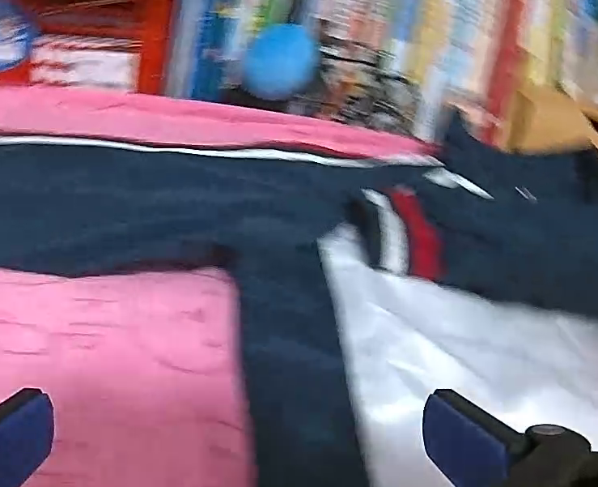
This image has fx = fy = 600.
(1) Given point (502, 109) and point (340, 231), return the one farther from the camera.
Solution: Point (502, 109).
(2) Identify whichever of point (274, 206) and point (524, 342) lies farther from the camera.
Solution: Point (274, 206).
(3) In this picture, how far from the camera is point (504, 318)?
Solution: About 305 millimeters.
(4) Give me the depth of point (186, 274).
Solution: About 293 millimeters.
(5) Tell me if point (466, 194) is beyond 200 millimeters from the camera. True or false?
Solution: True.
